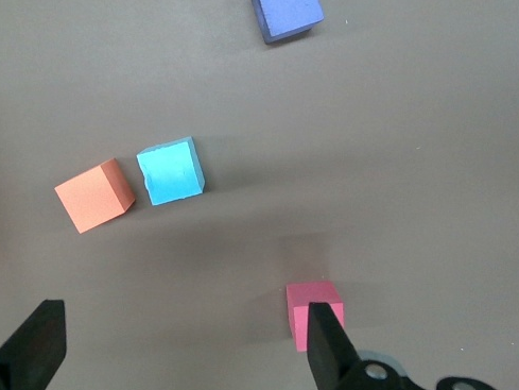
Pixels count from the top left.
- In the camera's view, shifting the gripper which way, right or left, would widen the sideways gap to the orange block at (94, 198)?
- Right.
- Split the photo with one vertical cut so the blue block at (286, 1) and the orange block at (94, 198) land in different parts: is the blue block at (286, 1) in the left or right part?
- Right.
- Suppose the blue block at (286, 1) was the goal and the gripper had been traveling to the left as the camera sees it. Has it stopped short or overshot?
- Overshot.
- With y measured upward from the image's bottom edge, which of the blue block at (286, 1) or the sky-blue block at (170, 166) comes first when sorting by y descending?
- The blue block.
